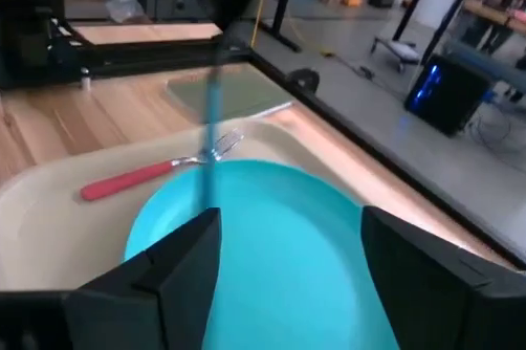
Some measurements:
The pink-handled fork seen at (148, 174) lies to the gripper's left.
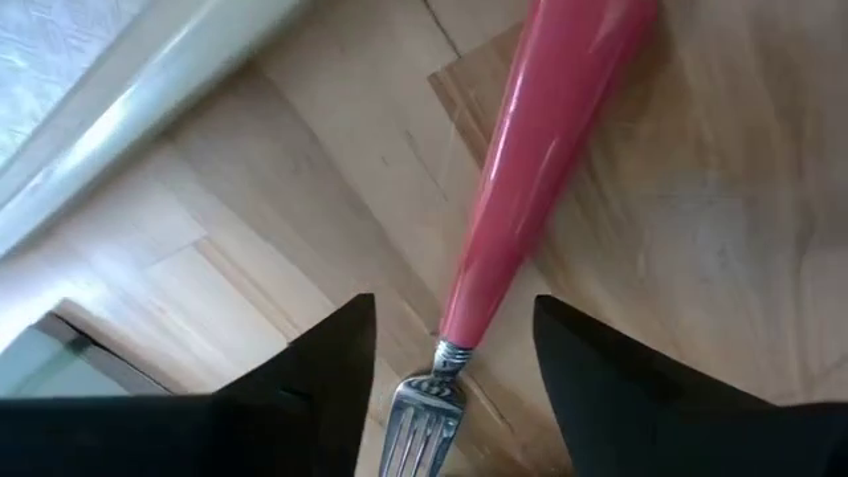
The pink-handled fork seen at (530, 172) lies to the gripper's right.
